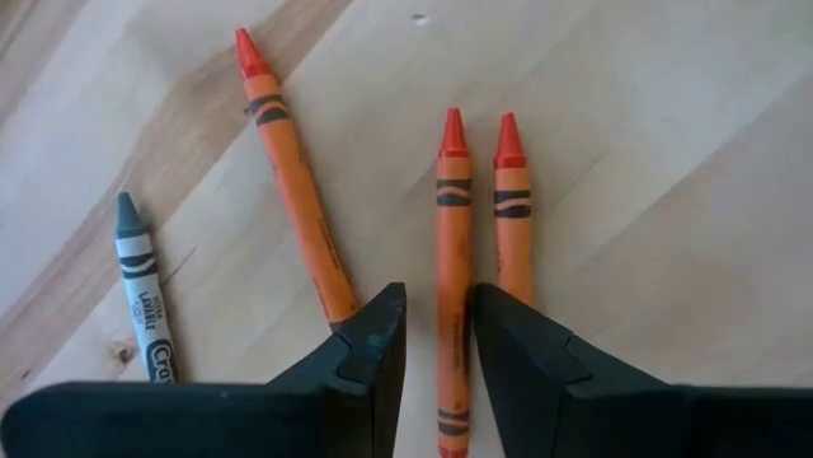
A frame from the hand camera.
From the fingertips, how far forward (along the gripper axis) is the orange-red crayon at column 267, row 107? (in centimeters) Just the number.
1.1
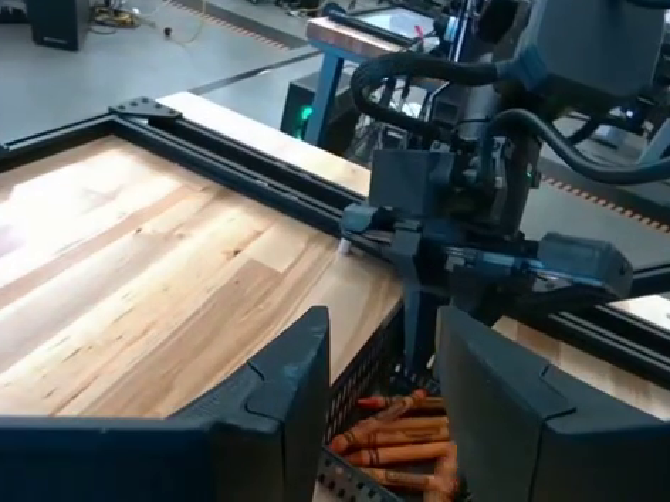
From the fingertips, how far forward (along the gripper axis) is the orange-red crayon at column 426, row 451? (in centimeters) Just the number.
14.2
